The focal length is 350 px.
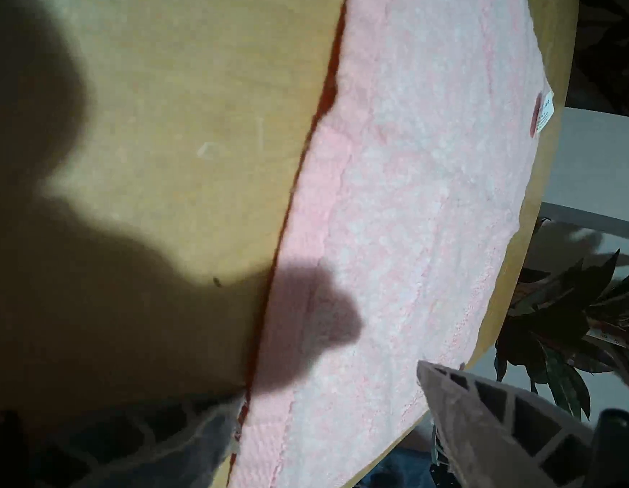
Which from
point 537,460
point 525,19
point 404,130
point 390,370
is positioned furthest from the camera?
point 525,19

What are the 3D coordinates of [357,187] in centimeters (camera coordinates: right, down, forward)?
(1.5, -2.0, 12.1)

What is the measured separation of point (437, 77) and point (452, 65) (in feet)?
0.052

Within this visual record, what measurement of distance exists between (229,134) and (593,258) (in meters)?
1.364

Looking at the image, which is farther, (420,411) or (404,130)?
(420,411)

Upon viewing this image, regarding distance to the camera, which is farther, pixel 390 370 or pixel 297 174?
pixel 390 370

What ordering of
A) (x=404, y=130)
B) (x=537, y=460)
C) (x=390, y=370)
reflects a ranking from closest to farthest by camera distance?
(x=537, y=460)
(x=404, y=130)
(x=390, y=370)

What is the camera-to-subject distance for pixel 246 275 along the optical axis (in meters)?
0.100

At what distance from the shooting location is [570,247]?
111.1cm

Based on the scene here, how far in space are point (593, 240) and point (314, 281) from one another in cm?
132.7

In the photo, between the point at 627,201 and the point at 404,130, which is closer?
the point at 404,130

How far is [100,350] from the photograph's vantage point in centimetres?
7.2

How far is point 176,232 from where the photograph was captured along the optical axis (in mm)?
80

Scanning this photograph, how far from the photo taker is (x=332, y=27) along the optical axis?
0.100 meters

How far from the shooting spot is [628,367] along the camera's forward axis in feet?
2.603

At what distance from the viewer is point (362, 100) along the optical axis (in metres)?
0.111

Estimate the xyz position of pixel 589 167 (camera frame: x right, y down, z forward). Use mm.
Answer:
(551, -159, 642)

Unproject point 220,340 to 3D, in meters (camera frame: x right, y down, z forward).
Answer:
(-0.027, 0.027, 0.098)

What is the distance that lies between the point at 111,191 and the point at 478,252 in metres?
0.258

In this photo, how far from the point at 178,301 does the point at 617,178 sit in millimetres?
831

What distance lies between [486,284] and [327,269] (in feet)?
0.842

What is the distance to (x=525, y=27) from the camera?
0.720 ft

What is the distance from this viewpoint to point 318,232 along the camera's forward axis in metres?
0.114
